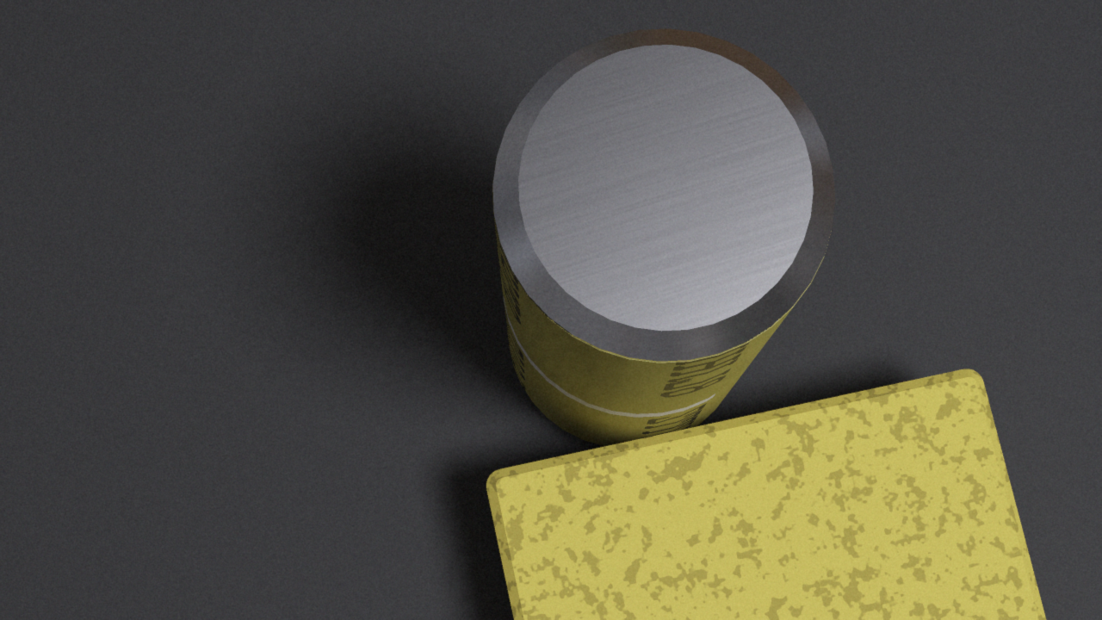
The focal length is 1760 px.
Looking at this photo, is the can @ (654, 228) farther from the camera than the spot at (221, 614)?
[a] No
[b] Yes
-> a
What's the range from the camera to the spot at (823, 120)?
[a] 0.273 m
[b] 0.614 m
[c] 0.409 m
-> c
Depth of the spot at (703, 533) from the viewer?
[a] 0.356 m
[b] 0.201 m
[c] 0.113 m
[d] 0.633 m
-> a
Estimate, in the real 3D scene, the distance from the can @ (654, 228) to the spot at (673, 559).
[a] 0.038 m
[b] 0.185 m
[c] 0.109 m
[d] 0.064 m
-> c
depth of the spot at (673, 559)
[a] 0.088 m
[b] 0.355 m
[c] 0.177 m
[d] 0.044 m
-> b
between the spot at (639, 0) and the spot at (642, 68) which is further from camera
[a] the spot at (642, 68)
[b] the spot at (639, 0)
-> b
What distance is the spot at (638, 530) from the camera at?
[a] 0.356 m
[b] 0.132 m
[c] 0.080 m
[d] 0.217 m
-> a
